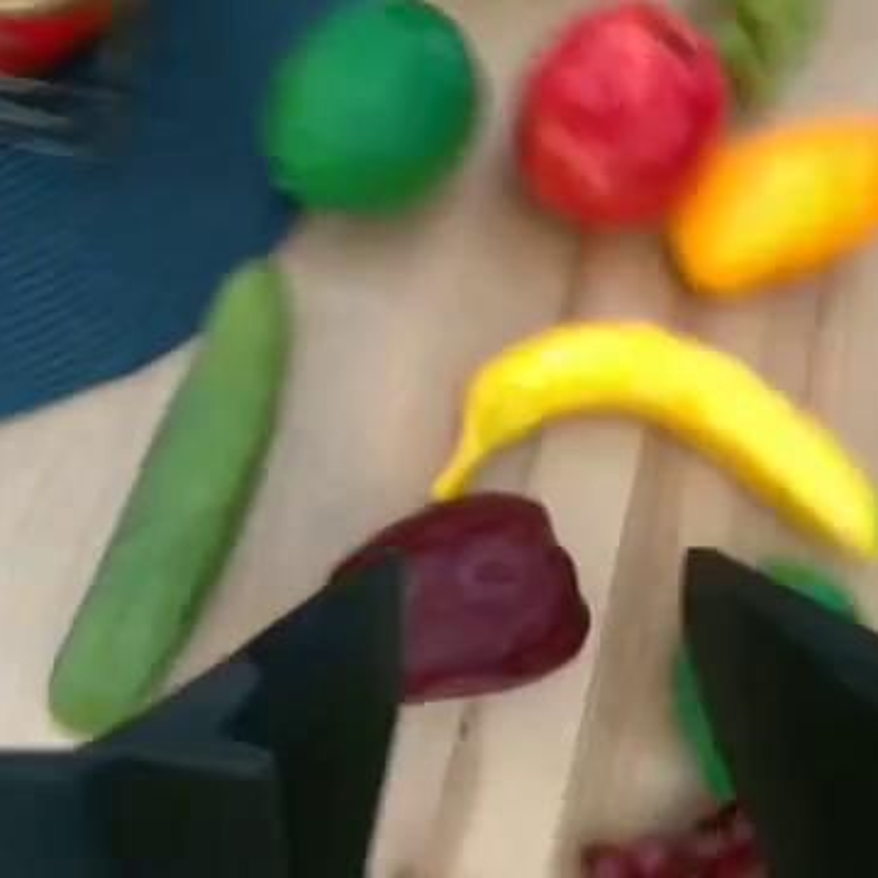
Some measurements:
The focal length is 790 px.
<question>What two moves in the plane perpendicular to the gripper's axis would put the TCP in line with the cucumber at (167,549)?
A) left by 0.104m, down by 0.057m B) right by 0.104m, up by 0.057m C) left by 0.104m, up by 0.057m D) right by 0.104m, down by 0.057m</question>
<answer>A)</answer>
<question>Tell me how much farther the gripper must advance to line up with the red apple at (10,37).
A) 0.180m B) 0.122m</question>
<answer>A)</answer>
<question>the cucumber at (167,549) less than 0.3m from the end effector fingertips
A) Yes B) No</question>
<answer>A)</answer>
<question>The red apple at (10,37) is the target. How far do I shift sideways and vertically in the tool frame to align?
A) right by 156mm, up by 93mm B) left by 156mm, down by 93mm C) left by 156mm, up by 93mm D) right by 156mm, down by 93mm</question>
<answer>C)</answer>
